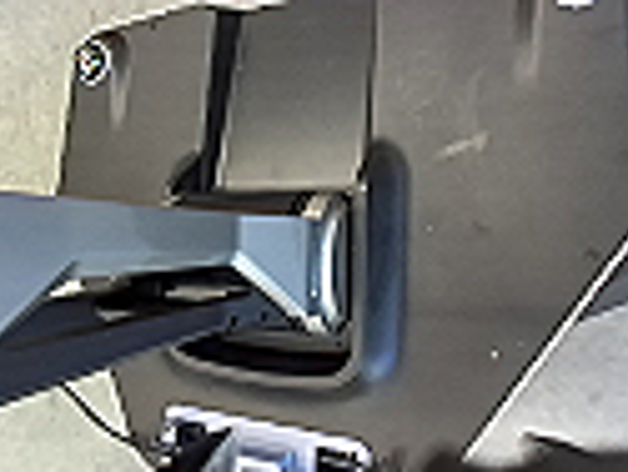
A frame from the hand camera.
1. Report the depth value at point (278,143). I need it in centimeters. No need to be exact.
50 cm
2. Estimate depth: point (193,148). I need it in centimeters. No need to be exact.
51 cm
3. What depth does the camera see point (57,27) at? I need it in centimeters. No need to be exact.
97 cm
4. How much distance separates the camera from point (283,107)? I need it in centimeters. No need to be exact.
51 cm
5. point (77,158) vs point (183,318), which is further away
point (77,158)
